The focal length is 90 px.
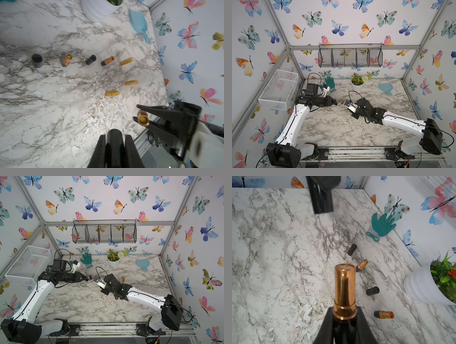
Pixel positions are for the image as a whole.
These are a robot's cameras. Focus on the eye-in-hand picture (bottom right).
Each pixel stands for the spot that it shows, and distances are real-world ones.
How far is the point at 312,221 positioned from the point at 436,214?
1.691ft

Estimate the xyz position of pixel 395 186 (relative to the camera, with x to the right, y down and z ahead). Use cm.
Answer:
(26.9, -35.9, 49.8)

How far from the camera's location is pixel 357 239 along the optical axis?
15.98 inches

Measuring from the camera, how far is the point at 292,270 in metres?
0.273

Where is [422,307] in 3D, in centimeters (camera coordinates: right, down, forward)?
(29.9, 16.9, 36.6)

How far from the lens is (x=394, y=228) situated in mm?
560

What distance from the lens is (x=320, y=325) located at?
24.0 centimetres

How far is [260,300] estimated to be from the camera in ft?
0.730

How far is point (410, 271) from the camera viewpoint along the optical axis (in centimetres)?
42.8

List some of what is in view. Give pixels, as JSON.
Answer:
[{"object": "gold lipstick", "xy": [345, 284]}]

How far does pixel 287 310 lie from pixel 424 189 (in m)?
0.657

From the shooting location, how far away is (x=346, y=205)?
1.594 ft

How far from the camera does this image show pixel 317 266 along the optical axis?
0.990 ft

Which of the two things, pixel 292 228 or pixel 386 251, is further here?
pixel 386 251

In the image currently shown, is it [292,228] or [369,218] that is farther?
[369,218]

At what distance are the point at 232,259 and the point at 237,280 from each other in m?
0.057

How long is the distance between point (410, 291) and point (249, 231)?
22.34 inches

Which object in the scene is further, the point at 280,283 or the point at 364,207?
the point at 364,207
